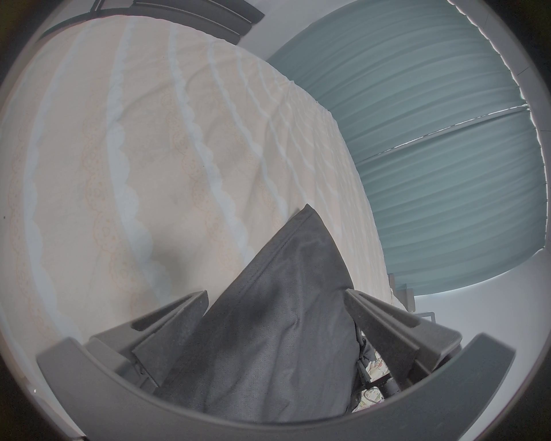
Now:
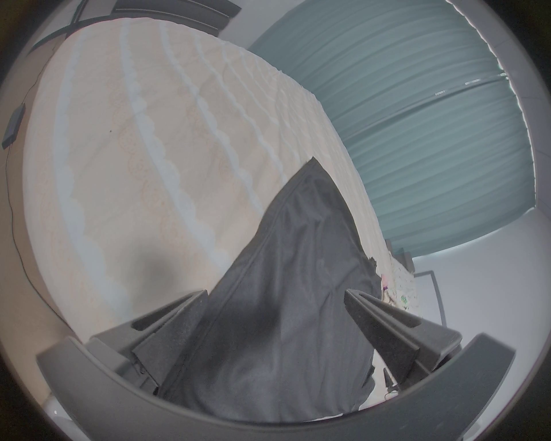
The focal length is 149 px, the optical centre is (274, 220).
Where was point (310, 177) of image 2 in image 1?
[295, 246]
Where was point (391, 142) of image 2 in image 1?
[408, 172]
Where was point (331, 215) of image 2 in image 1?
[321, 294]
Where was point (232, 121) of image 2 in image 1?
[163, 161]
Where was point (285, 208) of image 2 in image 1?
[233, 319]
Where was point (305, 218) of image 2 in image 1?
[269, 324]
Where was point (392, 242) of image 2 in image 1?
[395, 277]
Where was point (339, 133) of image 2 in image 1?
[354, 157]
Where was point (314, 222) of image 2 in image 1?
[285, 323]
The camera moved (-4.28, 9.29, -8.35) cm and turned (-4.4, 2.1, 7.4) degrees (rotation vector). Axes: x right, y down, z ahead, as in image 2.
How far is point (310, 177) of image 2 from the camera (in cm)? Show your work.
In image 1: (295, 246)
Lens distortion: small
Corrected for the turn = (295, 246) rotated by (4.4, -2.1, -7.4) degrees = (292, 232)
Disparity in y = 232 - 177 = 55 px
Pixels from centre = 232 - 220 = 12 px
Depth = (focal length × move down - pixels from centre × move ahead) / disparity = (149 × 9.29 - 12 × (-8.35)) / 55 = (1384.21 - (-100.2)) / 55 = 1484.41 / 55 = 27.0 cm
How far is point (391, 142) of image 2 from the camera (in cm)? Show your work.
In image 1: (408, 172)
Lens distortion: too large to triangulate
Depth ≈ 108.8 cm
